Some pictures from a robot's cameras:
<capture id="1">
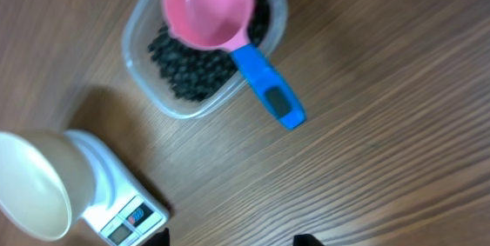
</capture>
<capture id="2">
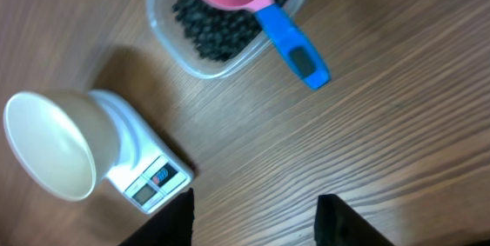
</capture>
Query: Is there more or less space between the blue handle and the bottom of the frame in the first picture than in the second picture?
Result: Less
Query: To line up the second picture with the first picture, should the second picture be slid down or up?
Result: Down
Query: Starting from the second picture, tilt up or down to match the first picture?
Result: Up
